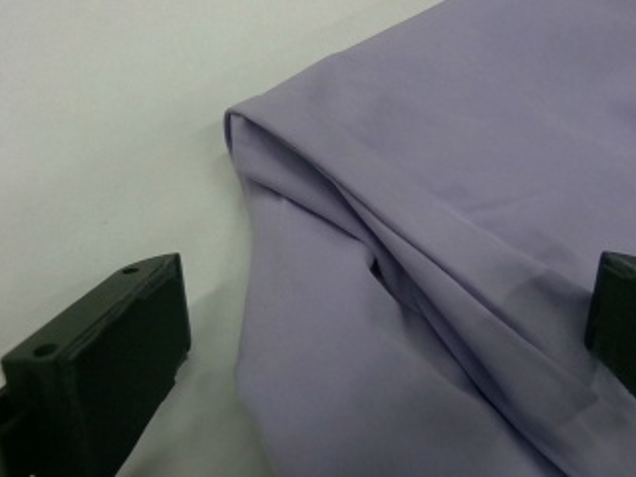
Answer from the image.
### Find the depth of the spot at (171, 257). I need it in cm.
8.5

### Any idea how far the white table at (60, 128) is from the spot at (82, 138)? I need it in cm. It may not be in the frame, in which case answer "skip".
0.7

